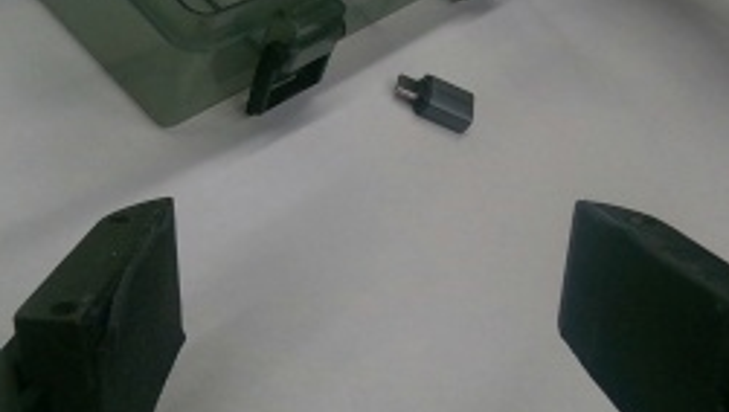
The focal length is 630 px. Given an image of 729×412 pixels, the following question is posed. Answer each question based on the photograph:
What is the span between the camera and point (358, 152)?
192 millimetres

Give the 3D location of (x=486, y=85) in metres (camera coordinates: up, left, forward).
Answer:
(0.044, -0.044, 0.238)

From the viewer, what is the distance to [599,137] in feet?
0.824

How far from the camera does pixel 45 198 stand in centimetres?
14.1

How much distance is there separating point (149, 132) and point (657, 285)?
5.00 inches

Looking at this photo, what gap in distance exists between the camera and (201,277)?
148mm

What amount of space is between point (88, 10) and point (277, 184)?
0.214 ft

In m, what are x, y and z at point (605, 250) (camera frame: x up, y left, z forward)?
(-0.007, -0.035, 0.095)

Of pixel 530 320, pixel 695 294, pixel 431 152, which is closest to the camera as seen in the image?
pixel 695 294

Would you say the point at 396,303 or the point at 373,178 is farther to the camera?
the point at 373,178

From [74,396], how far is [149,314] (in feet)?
0.063

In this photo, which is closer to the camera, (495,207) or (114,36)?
(114,36)

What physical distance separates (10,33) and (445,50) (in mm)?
146

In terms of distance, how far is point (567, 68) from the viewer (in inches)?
10.58

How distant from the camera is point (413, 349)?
0.163 m

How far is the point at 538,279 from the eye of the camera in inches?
7.71

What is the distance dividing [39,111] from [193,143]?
0.128 ft

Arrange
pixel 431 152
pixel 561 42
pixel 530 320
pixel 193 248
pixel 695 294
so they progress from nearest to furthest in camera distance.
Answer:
pixel 695 294
pixel 193 248
pixel 530 320
pixel 431 152
pixel 561 42

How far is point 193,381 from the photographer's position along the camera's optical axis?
0.133 meters

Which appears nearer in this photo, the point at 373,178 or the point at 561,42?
the point at 373,178

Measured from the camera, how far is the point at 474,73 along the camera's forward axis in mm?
239

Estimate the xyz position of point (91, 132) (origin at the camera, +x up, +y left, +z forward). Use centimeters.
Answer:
(1.9, 7.0, 15.6)

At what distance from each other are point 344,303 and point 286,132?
55mm
